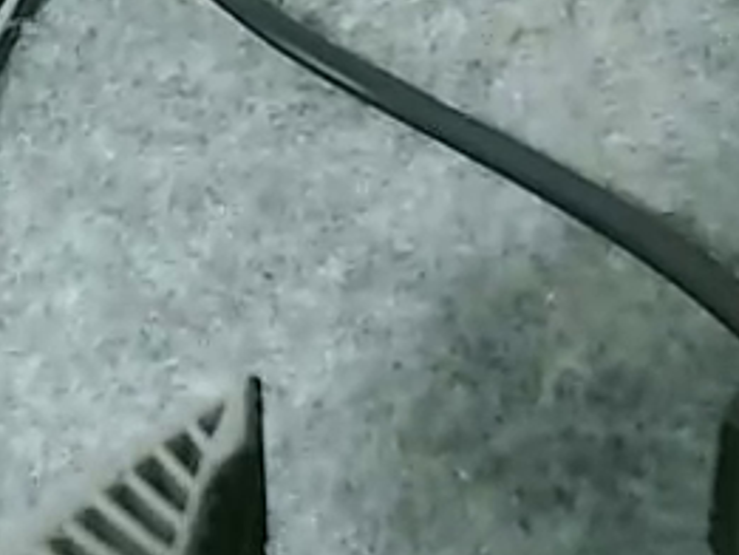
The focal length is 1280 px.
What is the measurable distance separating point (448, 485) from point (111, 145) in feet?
0.234

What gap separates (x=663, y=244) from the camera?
0.145m

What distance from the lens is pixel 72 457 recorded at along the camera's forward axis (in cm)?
17.2

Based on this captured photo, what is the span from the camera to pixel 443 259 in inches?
6.32

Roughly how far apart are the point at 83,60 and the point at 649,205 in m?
0.088

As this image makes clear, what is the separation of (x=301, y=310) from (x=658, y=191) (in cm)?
4.8

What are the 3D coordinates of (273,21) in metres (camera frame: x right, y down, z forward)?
(-0.013, -0.035, 0.172)

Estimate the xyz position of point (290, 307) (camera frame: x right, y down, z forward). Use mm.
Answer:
(-10, 4, 166)

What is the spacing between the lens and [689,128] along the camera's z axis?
15.4 cm

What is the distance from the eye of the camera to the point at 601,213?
15.1cm

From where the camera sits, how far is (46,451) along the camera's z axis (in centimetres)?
17.4

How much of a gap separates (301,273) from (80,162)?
4.1 centimetres

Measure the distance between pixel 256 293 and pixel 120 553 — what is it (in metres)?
0.070

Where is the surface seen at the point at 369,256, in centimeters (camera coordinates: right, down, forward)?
(0.0, -0.3, 16.4)

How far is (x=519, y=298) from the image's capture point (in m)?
0.156

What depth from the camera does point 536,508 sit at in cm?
14.8

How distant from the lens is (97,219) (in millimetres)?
181

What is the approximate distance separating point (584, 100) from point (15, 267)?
84mm
